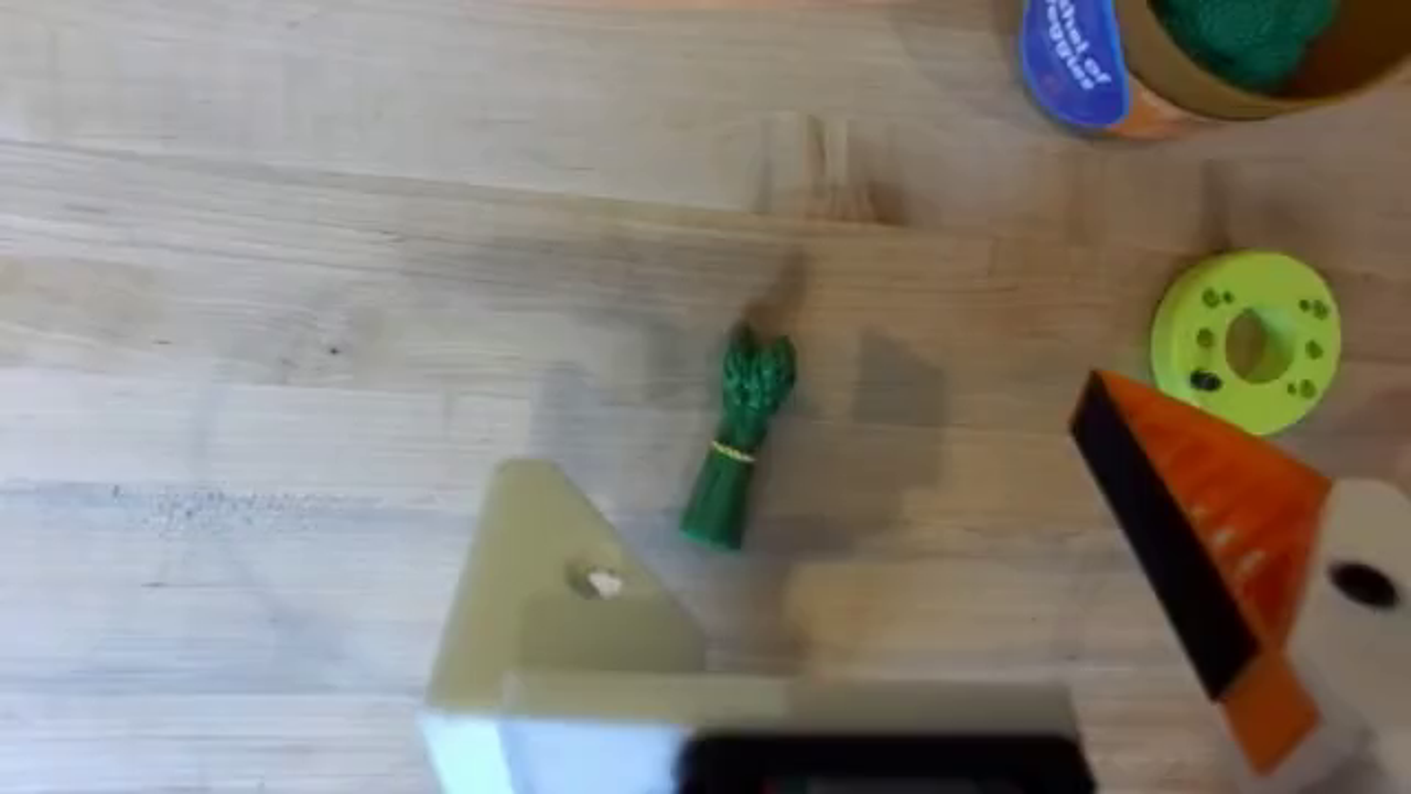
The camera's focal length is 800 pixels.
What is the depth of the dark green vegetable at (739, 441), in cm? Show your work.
Real size ≈ 9.4 cm
Opposite edges: (713, 546), (765, 341)
Apparent size = √((765 - 713)² + (546 - 341)²) = 211 px
Distance = focal length · real size / apparent size = 800 · 9.4 / 211 = 35.6 cm
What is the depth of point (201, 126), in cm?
34.4
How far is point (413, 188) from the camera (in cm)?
35.6
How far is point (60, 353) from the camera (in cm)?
33.4
